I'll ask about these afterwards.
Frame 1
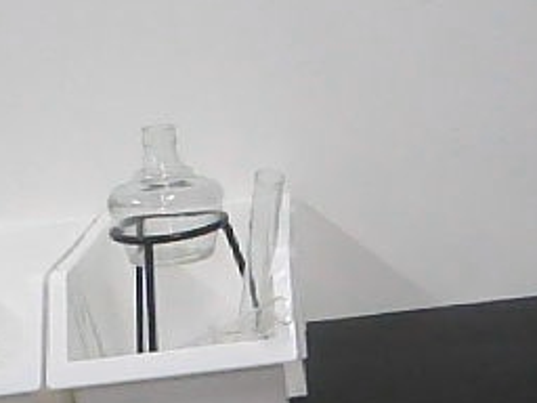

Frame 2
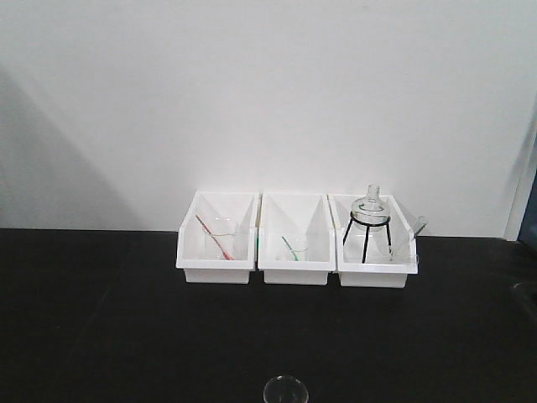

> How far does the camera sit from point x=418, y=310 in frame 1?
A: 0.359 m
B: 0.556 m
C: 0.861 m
C
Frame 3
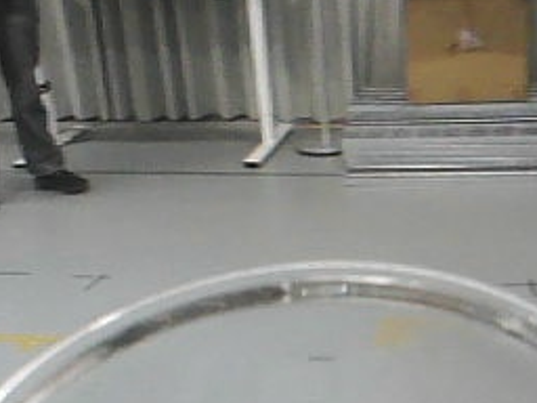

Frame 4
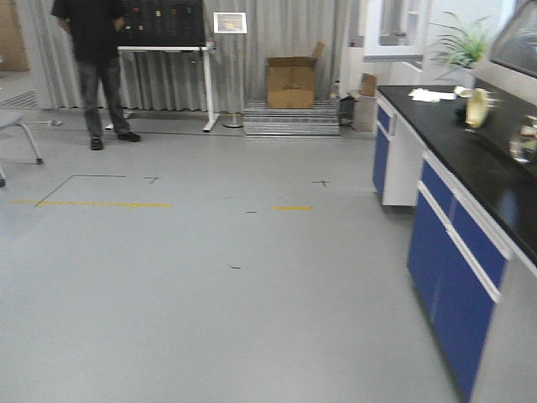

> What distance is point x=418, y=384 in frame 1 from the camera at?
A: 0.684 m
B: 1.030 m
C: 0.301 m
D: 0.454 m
A
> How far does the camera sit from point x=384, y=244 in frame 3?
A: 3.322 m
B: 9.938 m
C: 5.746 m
A
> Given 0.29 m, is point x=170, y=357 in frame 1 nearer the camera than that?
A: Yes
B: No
B
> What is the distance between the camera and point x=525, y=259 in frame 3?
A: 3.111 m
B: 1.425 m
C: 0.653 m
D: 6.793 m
A
